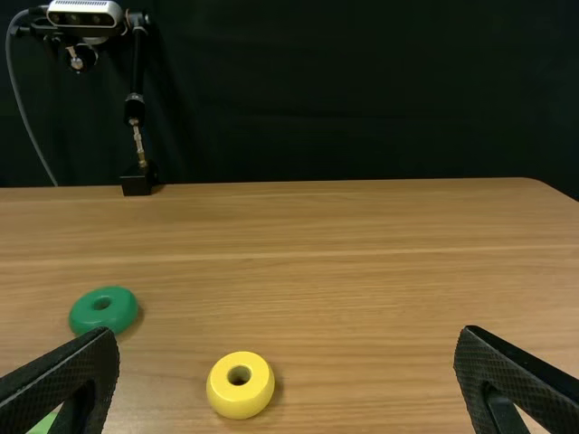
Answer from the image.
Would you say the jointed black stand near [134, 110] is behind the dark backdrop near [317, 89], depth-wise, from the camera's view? No
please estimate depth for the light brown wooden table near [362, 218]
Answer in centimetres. 50.7
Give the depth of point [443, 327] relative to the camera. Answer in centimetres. 31.9
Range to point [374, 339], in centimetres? 30.9
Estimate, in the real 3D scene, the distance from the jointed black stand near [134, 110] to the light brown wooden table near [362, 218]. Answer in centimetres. 40.7
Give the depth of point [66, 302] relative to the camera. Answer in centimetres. 35.5
